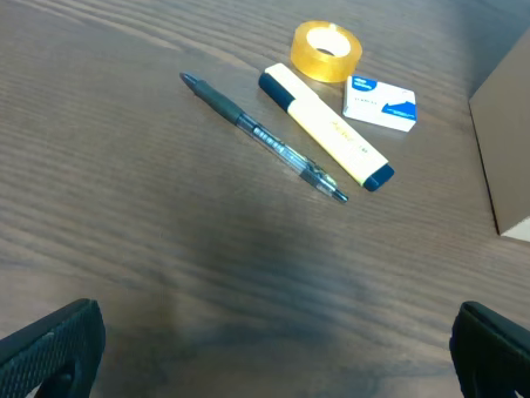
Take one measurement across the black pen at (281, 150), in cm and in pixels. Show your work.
Actual span ~ 14.4 cm
Endpoints: (182, 73), (346, 200)
Span in the image = sqrt((346 - 182)**2 + (200 - 73)**2) = 207 px
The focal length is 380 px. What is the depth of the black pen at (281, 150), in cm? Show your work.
Depth = focal length * actual span / span in the image = 380 * 14.4 / 207 = 26.4 cm
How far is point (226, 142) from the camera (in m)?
0.249
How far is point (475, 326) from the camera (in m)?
0.085
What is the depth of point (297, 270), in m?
0.212
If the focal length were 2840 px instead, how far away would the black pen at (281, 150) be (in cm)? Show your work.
Depth = focal length * actual span / span in the image = 2840 * 14.4 / 207 = 197.6 cm
